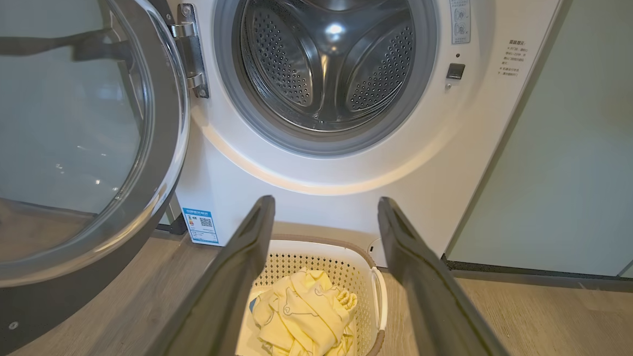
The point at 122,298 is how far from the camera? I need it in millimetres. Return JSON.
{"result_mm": 606}
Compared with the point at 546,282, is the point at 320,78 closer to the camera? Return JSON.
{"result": true}
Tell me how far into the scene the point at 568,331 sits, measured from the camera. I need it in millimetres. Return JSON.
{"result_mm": 558}
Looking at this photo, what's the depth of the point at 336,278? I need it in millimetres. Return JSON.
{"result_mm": 554}
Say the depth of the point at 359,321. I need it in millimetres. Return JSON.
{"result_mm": 483}
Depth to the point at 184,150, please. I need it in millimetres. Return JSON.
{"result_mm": 320}
